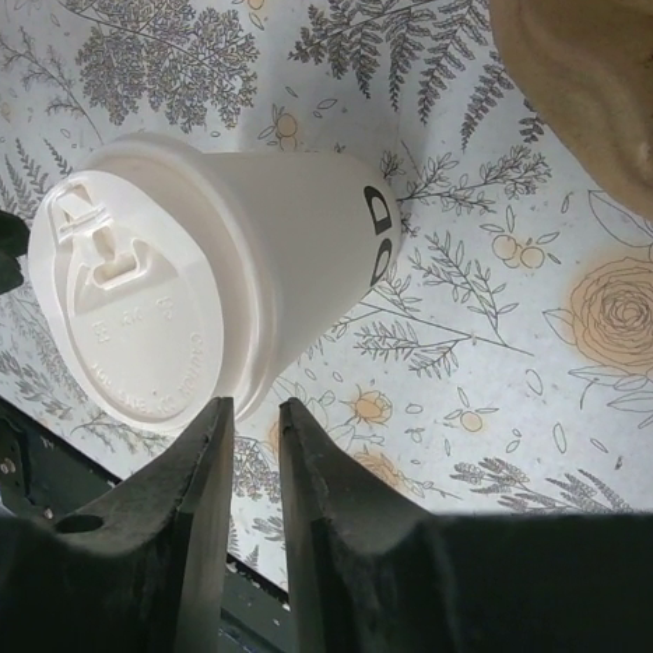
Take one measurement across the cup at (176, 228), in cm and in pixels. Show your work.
True span ≈ 8.1 cm
Opposite edges: (96, 151), (303, 352)
Span in pixels = √((303 − 96)² + (352 − 151)²) = 289 px
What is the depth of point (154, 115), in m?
0.307
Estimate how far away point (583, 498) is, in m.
0.239
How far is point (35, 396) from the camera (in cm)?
47.8
